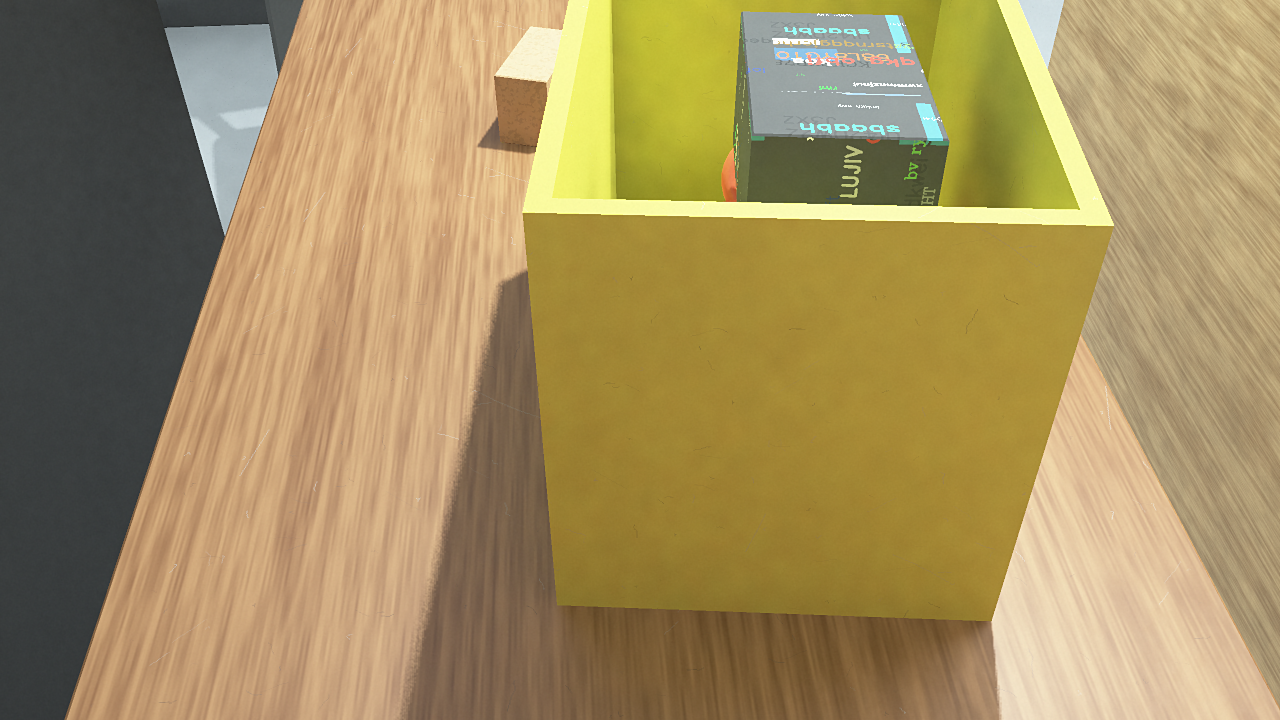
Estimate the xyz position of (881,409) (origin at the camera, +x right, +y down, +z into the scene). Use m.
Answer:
(0.094, 0.019, 0.462)

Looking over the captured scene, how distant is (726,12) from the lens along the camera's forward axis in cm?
66.6

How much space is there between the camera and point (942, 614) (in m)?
0.545

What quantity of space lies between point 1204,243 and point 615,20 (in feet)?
2.240

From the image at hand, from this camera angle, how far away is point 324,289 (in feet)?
2.413

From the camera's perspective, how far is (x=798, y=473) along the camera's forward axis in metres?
0.488

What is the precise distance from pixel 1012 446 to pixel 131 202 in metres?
1.003

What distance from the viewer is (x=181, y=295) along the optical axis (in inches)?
52.68

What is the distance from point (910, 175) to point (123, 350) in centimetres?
92.9

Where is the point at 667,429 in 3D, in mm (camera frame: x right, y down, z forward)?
(11, 28, 475)

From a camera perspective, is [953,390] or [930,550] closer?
[953,390]

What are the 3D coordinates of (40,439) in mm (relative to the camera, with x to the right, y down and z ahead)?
(-491, 65, 978)

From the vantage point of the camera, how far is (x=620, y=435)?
479mm

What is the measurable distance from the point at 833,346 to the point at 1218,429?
31.09 inches

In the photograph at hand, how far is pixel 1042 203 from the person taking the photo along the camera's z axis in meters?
0.453

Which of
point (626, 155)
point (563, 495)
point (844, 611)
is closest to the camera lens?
point (563, 495)

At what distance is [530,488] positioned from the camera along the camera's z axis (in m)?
0.610

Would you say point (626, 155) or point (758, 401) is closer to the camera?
point (758, 401)

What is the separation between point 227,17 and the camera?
8.758 feet

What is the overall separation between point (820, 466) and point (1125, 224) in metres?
0.899

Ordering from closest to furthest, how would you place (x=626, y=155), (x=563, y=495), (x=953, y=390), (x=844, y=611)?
1. (x=953, y=390)
2. (x=563, y=495)
3. (x=844, y=611)
4. (x=626, y=155)

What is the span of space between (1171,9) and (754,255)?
2.960 ft
